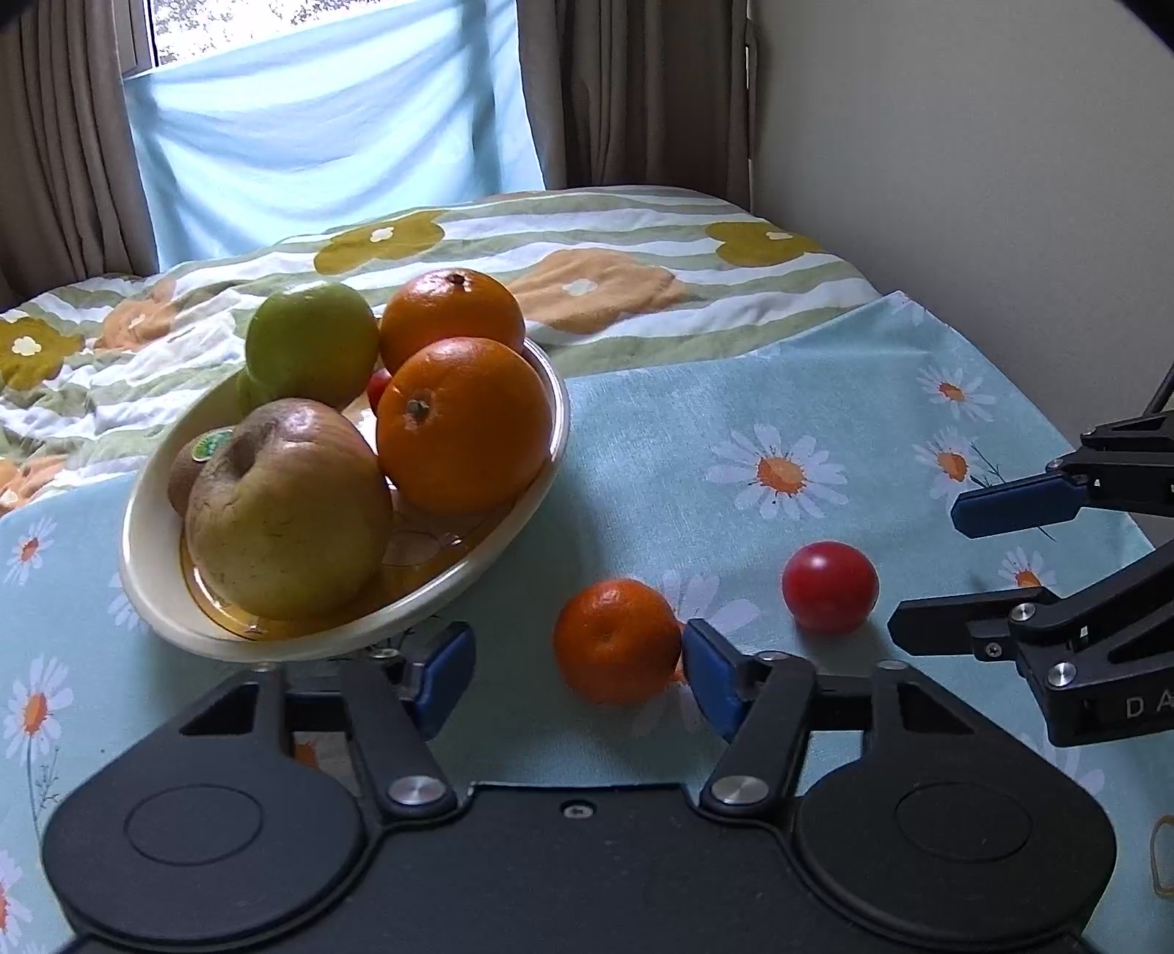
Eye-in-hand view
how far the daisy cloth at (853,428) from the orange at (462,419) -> approx 7.5 in
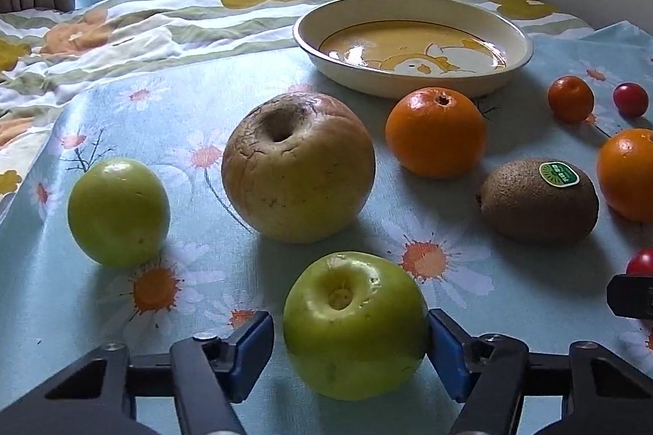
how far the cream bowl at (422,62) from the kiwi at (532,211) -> approx 7.7 in
